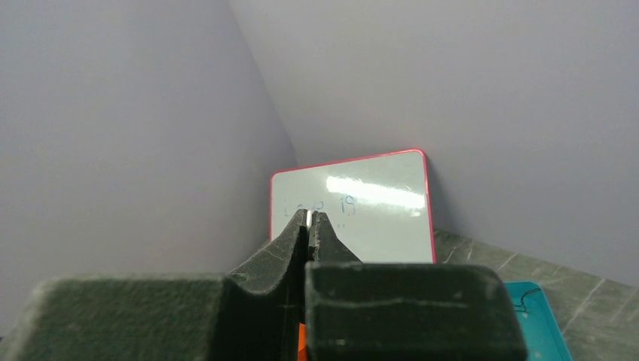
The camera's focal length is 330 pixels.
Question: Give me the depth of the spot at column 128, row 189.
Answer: 704 millimetres

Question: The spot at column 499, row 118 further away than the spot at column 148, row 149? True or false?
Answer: False

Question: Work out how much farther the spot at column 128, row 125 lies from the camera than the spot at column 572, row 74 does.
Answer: 219 millimetres

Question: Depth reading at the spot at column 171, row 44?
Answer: 721 millimetres

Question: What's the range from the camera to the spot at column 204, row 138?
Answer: 820 millimetres

